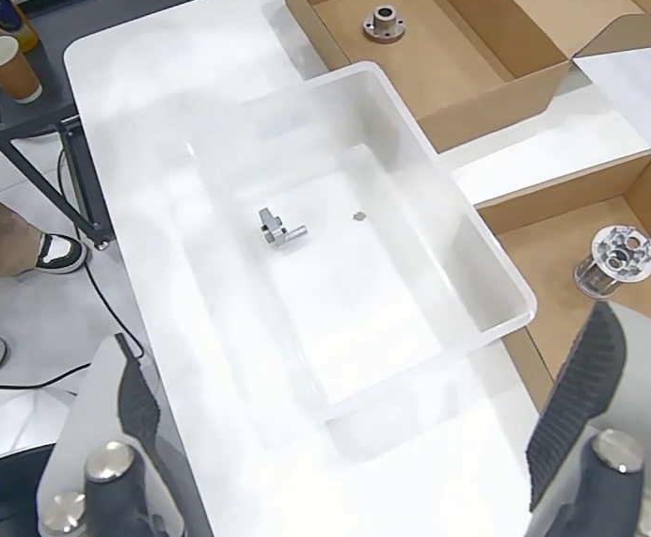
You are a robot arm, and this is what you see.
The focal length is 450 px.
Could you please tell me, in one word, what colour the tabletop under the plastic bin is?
White
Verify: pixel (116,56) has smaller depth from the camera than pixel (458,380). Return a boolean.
false
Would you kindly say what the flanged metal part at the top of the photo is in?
In a cardboard box
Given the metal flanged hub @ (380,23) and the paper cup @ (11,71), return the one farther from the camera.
the paper cup
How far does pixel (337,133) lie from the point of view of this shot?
52 cm
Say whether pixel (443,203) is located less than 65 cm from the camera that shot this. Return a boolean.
true
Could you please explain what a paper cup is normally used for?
It is normally used for holding a drink.
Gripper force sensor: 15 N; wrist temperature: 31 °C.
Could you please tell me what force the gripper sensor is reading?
The gripper force sensor is reading 15 N.
